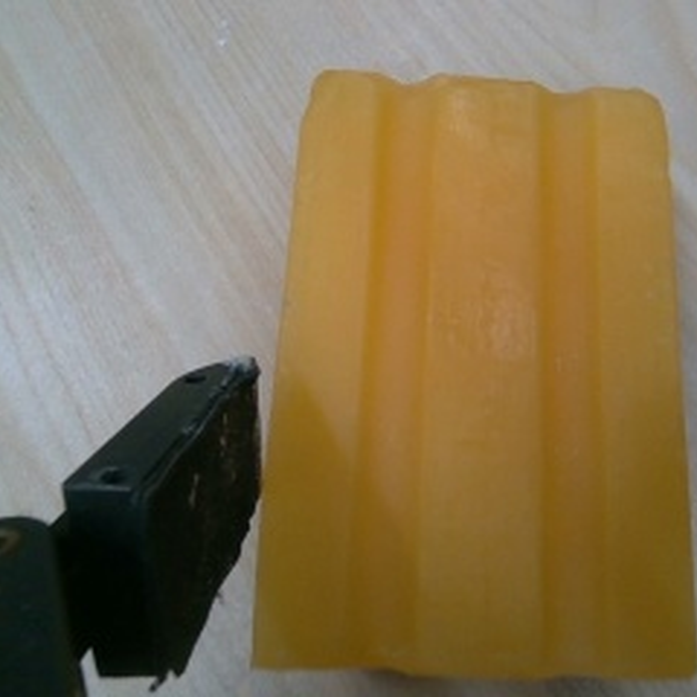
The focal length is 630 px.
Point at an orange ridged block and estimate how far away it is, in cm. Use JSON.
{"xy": [480, 378], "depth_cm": 11.1}
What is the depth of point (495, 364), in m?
0.11
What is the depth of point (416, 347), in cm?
11.3
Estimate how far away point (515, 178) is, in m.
0.12
